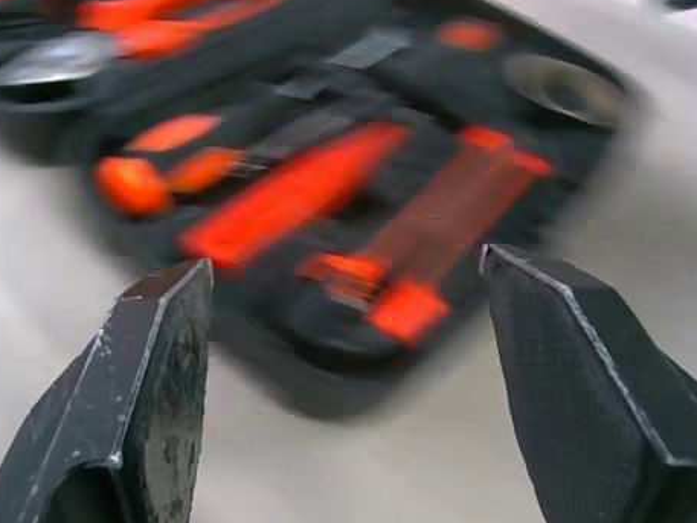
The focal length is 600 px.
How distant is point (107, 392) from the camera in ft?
0.20

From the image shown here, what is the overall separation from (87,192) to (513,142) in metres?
0.16

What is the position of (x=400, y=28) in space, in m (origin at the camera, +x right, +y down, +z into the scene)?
(0.023, -0.106, 0.274)

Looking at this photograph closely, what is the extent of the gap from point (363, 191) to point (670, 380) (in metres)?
0.14

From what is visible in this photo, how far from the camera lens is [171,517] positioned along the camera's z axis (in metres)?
0.07

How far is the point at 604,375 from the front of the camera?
6.8 centimetres

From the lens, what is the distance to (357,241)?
0.18 meters

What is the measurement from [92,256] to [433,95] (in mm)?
148

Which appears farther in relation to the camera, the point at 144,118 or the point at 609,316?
the point at 144,118

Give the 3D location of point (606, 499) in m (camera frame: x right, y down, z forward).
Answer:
(0.027, 0.025, 0.067)

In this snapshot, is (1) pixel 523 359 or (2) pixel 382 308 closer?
(1) pixel 523 359

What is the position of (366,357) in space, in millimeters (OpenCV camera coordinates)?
(4, 24, 155)

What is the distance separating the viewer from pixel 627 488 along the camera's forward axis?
6.4 centimetres

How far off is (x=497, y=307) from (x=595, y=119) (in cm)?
19.5

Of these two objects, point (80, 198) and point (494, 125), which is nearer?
point (80, 198)

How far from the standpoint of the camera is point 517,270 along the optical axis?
3.58 inches

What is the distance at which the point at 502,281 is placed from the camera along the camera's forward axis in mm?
98

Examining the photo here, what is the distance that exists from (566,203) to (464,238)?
59mm

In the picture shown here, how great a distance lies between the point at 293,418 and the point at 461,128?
0.14m

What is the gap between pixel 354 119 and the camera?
0.22 meters

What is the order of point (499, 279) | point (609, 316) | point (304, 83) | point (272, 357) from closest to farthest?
point (609, 316)
point (499, 279)
point (272, 357)
point (304, 83)

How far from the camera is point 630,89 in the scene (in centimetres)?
31.7

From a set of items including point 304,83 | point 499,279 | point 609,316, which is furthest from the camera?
point 304,83
